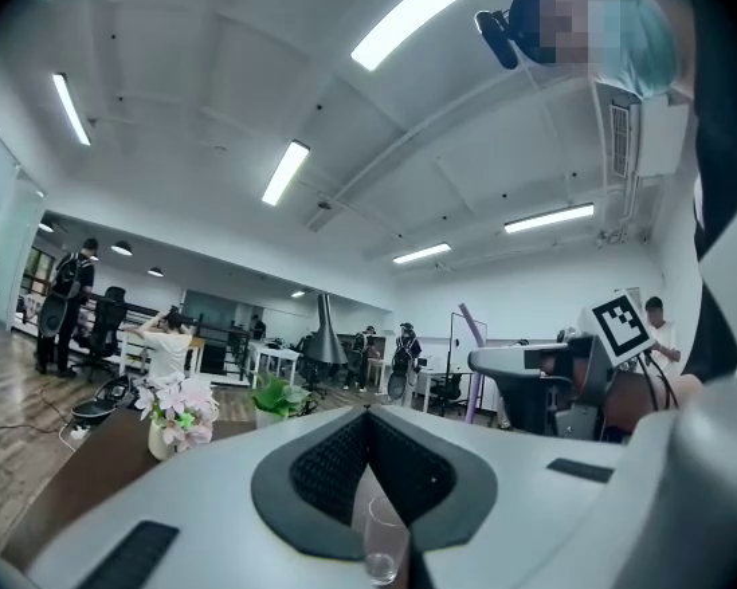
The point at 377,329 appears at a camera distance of 554.8 centimetres.
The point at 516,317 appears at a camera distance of 349.6 centimetres.
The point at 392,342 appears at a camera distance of 518.4 centimetres.
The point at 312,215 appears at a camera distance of 399.5 centimetres.
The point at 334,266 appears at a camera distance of 457.8 centimetres.
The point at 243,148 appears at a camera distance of 247.5 centimetres.
